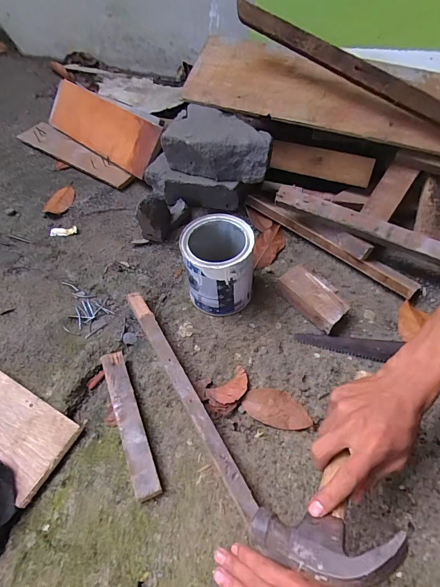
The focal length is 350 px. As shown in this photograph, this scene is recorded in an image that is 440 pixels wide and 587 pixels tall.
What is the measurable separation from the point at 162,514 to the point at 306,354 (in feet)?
0.97

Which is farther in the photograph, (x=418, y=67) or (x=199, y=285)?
(x=418, y=67)

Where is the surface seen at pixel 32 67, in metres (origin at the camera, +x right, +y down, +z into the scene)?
(-0.544, -0.654, 1.029)

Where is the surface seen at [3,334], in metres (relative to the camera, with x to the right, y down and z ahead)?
(-0.358, 0.068, 0.588)

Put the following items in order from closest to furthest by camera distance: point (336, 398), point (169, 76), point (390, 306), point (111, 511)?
point (336, 398)
point (111, 511)
point (390, 306)
point (169, 76)

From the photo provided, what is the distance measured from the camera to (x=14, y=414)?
49.6 cm

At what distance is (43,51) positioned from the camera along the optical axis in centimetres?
104.9

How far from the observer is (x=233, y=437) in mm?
489

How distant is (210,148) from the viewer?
2.024ft

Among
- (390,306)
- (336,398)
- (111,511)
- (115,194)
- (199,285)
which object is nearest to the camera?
(336,398)

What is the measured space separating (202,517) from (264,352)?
0.24m

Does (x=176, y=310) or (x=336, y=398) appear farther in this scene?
(x=176, y=310)

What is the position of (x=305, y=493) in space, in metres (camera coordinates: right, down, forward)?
(0.108, 0.252, 0.447)

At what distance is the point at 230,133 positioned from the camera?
24.65 inches

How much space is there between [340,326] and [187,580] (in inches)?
15.88

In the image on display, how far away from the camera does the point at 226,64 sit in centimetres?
68.7

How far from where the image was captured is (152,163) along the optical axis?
2.301 feet

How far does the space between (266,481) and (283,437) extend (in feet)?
0.21

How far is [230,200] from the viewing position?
2.319ft

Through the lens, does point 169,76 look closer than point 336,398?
No

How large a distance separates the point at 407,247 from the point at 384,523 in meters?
0.40

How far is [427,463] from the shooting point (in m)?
0.46

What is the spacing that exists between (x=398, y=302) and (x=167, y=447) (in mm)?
439
